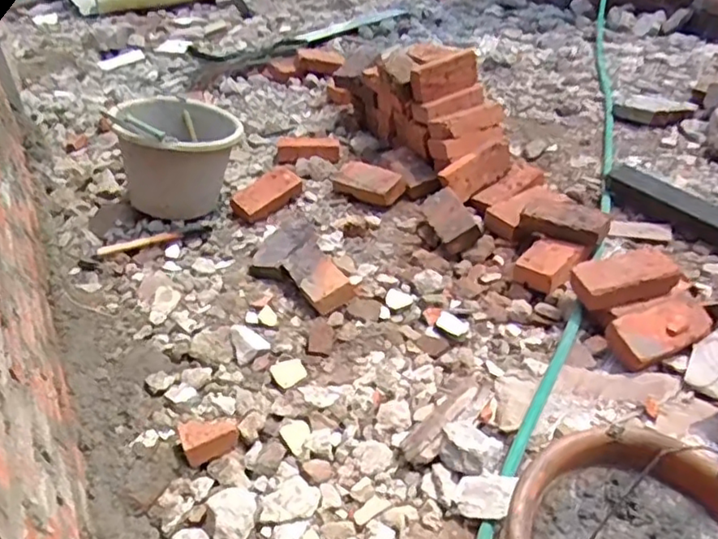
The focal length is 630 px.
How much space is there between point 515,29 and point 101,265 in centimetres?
193.3

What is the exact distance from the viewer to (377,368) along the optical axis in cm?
104.5

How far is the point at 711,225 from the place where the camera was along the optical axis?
127.9 cm

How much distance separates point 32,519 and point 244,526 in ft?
0.930

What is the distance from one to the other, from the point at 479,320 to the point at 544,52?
1548 mm

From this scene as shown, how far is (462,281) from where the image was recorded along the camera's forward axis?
122.9 cm

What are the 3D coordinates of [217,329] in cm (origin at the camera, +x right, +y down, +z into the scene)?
(-25.5, 10.7, 112.5)

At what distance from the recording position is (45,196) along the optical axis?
1.611 metres

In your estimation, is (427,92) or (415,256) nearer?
(415,256)

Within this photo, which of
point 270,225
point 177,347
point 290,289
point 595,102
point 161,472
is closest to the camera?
point 161,472

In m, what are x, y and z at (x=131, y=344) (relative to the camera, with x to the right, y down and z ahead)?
(-0.407, 0.134, 1.118)

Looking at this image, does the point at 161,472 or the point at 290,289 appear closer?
the point at 161,472

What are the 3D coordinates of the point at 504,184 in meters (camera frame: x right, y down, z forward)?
(0.335, -0.196, 1.446)

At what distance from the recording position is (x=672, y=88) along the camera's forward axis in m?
1.947

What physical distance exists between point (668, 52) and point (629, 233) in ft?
3.844

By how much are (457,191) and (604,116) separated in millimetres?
673

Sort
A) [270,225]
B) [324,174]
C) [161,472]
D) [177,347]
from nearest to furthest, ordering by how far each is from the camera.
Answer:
[161,472] < [177,347] < [270,225] < [324,174]

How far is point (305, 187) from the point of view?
156.3 centimetres

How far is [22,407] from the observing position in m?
0.699

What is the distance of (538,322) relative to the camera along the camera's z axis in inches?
44.02

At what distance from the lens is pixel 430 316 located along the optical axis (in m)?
1.123

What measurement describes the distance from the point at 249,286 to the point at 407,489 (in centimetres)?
55.7
